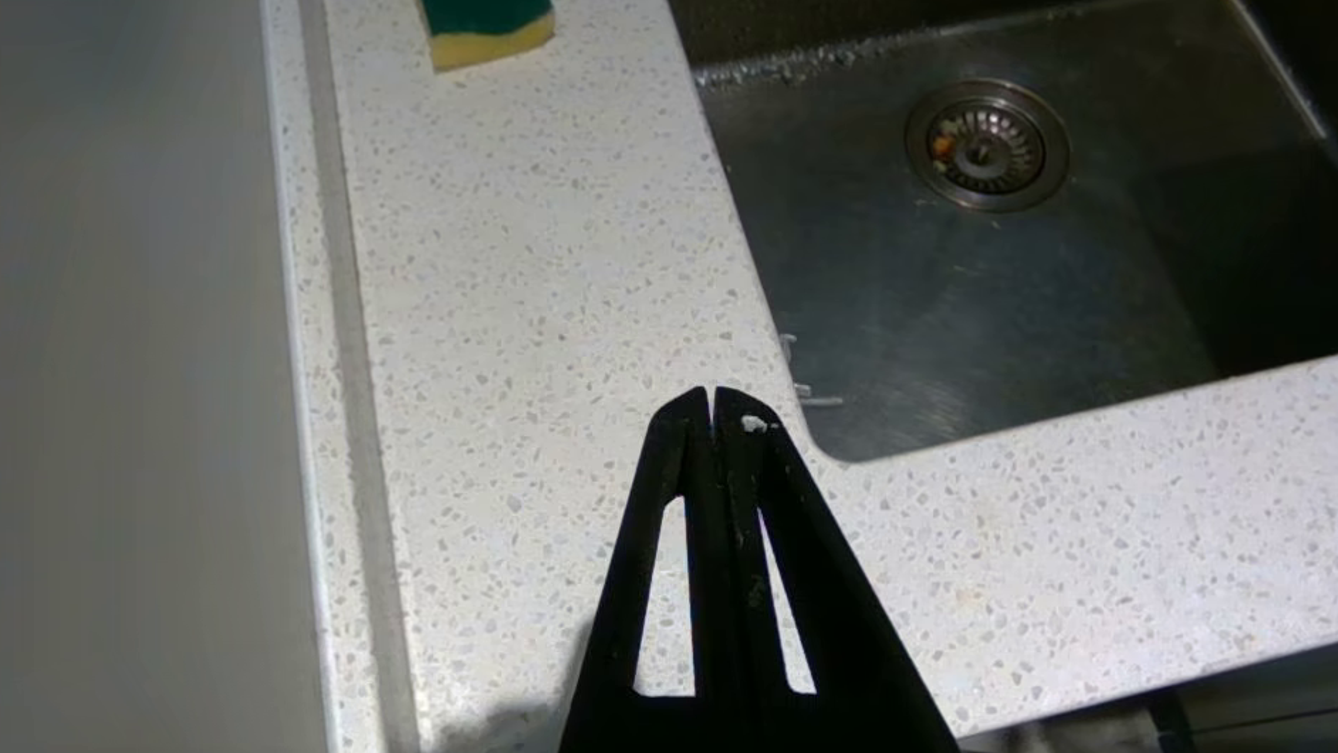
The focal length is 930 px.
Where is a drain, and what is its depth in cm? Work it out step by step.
Location: (982, 135)
Endpoints: (906, 145), (1067, 145)
Size in pixels = 1067 - 906 = 161 px
True size: about 11.4 cm
Depth = focal length * true size / size in pixels = 930 * 11.4 / 161 = 65.9 cm
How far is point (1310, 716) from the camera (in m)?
0.813
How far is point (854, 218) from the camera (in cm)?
63.2
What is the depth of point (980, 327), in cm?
59.8
